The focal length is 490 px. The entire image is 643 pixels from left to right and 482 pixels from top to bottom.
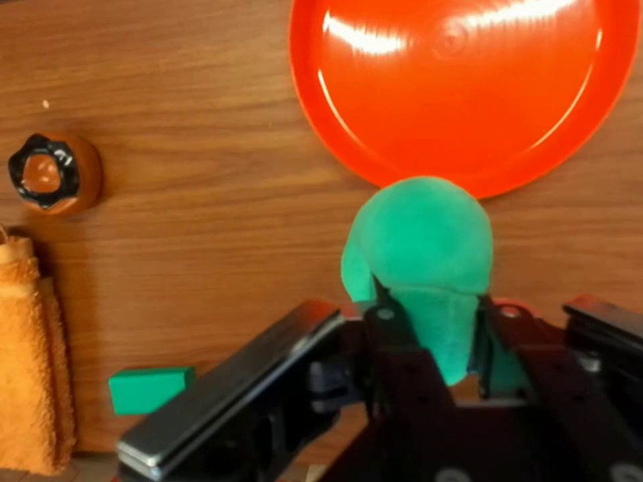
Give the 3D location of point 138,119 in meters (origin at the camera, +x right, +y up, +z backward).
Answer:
(-0.127, 0.085, -0.349)

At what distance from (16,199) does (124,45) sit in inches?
5.71

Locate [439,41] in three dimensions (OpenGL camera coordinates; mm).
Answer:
(69, 117, -286)

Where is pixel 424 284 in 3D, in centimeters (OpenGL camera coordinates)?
(3.1, -1.3, -14.9)

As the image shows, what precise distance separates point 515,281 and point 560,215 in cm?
4.7

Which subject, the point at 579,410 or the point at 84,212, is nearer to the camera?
the point at 579,410

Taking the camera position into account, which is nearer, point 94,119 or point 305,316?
point 305,316

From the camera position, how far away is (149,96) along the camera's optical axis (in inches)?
13.58

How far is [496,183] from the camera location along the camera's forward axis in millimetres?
283

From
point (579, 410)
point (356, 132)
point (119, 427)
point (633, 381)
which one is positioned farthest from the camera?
point (119, 427)

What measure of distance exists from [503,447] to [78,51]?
14.88 inches

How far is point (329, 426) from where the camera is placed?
120mm

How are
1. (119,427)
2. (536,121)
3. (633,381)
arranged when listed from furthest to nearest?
(119,427) → (536,121) → (633,381)

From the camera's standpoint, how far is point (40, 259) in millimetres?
383

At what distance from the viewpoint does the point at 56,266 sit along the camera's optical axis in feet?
1.248

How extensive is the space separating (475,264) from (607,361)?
0.051 m

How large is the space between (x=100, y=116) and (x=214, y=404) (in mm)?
318

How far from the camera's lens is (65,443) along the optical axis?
1.231 ft

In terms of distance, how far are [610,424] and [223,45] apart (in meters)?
0.317

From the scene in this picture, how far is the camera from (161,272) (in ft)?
1.182

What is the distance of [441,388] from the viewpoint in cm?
9.1

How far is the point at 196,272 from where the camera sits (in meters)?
0.354
